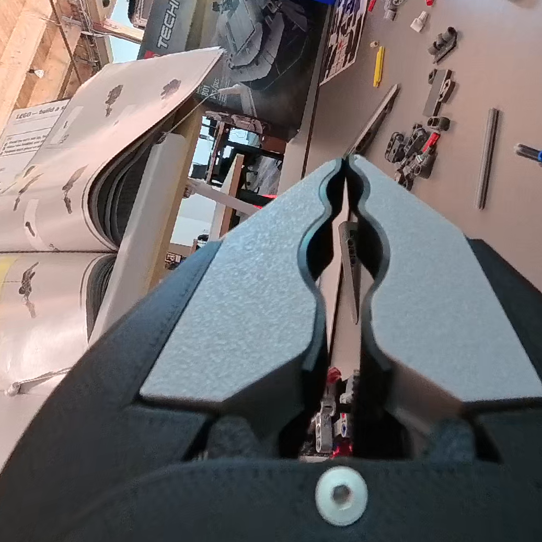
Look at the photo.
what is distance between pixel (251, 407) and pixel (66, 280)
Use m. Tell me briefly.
The segment joining pixel (251, 407) and pixel (66, 280) has a length of 0.334 m.
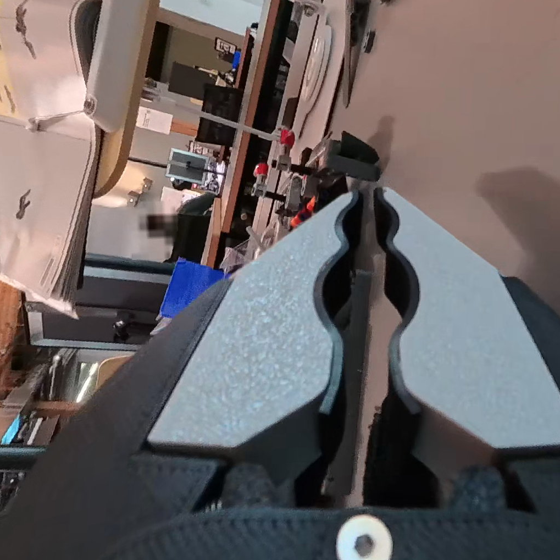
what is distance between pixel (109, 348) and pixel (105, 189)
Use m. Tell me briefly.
The segment joining pixel (109, 348) and pixel (105, 189) has a length of 0.637 m.
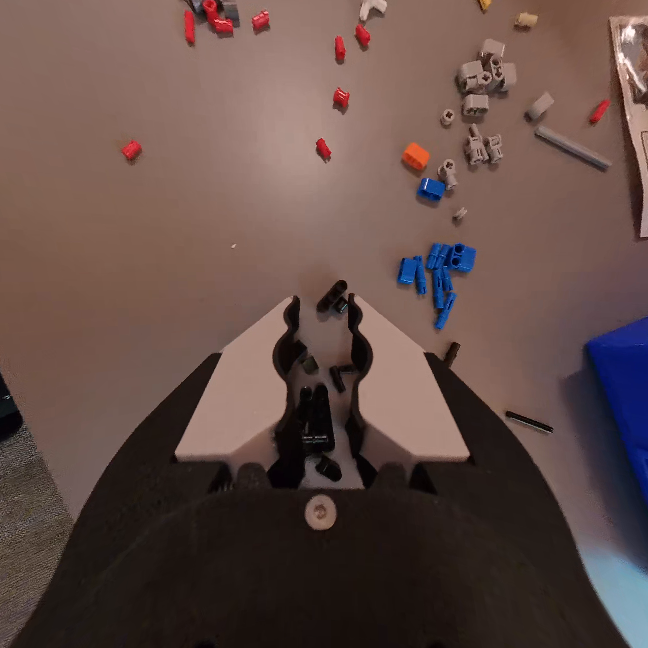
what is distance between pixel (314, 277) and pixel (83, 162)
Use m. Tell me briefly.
The segment joining pixel (314, 277) and pixel (83, 162) has a length of 0.148 m.
